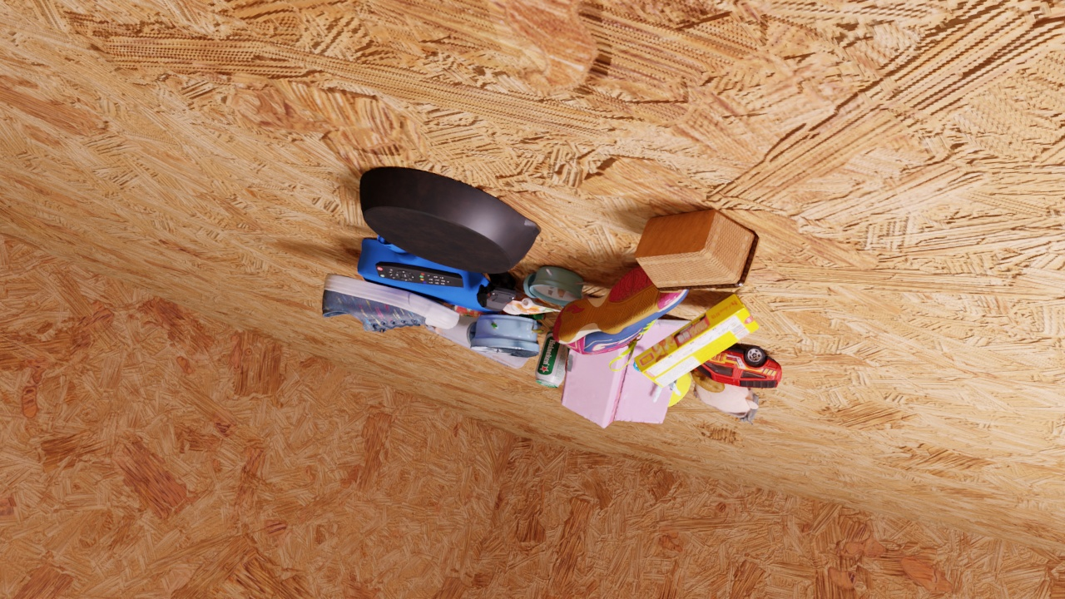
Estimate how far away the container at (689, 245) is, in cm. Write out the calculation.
Edge pixels: (635, 251), (756, 247)
Real size ≈ 12.2 cm
Size in pixels = sqrt((756 - 635)^2 + (251 - 247)^2) = 121 px
Focal length ≈ 760 px
Distance = focal length * real size / size in pixels = 760 * 12.2 / 121 = 76.6 cm
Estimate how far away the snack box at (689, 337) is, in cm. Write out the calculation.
Edge pixels: (643, 374), (748, 309)
Real size ≈ 15.8 cm
Size in pixels = sqrt((748 - 643)^2 + (374 - 309)^2) = 123 px
Distance = focal length * real size / size in pixels = 760 * 15.8 / 123 = 97.6 cm
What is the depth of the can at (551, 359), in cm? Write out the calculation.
Edge pixels: (551, 331), (539, 384)
Real size ≈ 9.7 cm
Size in pixels = sqrt((551 - 539)^2 + (384 - 331)^2) = 54 px
Distance = focal length * real size / size in pixels = 760 * 9.7 / 54 = 136.5 cm
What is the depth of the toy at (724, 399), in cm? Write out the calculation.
Edge pixels: (692, 377), (758, 404)
Real size ≈ 12.0 cm
Size in pixels = sqrt((758 - 692)^2 + (404 - 377)^2) = 71 px
Distance = focal length * real size / size in pixels = 760 * 12.0 / 71 = 128.5 cm
